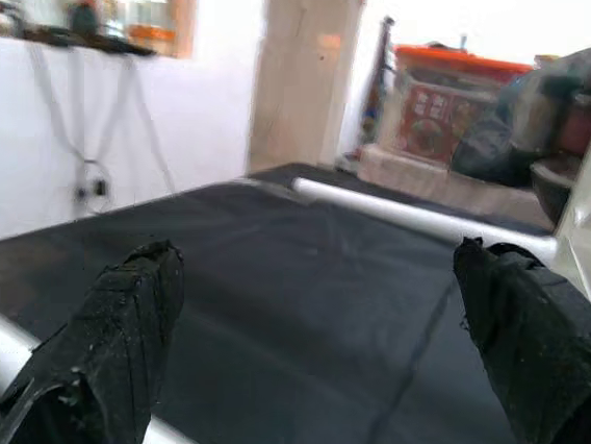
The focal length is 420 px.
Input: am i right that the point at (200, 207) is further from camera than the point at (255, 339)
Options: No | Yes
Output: Yes
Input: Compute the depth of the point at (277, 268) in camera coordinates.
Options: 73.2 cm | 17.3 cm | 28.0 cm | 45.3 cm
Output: 45.3 cm
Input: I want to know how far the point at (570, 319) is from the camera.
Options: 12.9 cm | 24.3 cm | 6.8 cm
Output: 6.8 cm
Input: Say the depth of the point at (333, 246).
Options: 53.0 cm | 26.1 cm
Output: 53.0 cm
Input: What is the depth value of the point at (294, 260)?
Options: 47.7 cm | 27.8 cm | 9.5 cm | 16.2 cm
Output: 47.7 cm
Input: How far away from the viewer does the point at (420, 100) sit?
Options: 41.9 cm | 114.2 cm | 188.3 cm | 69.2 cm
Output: 114.2 cm
